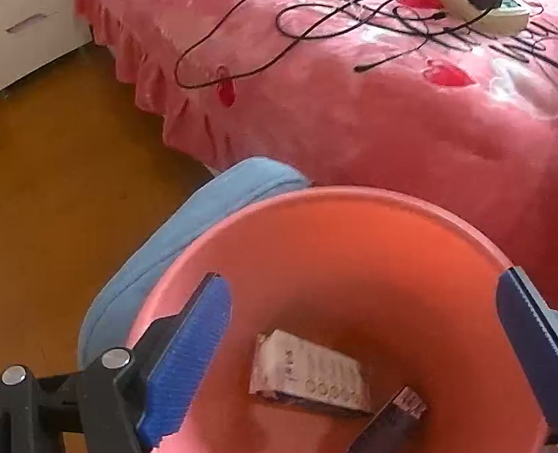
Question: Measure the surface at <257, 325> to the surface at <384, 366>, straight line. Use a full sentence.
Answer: The Euclidean distance from the surface at <257, 325> to the surface at <384, 366> measures 0.128 metres.

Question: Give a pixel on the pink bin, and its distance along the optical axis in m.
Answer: <317, 201>, 0.237 metres

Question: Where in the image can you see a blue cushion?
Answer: <239, 182>

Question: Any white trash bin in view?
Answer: no

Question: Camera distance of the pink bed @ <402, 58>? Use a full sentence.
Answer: The range from the camera to the pink bed @ <402, 58> is 0.366 metres.

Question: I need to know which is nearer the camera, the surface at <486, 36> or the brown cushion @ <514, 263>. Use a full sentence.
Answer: I'd need a view that shows the brown cushion, and this one doesn't.

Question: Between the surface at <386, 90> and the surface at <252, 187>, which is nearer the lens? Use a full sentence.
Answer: Of the two, the surface at <252, 187> and the surface at <386, 90>, the one nearest the camera is the surface at <252, 187>.

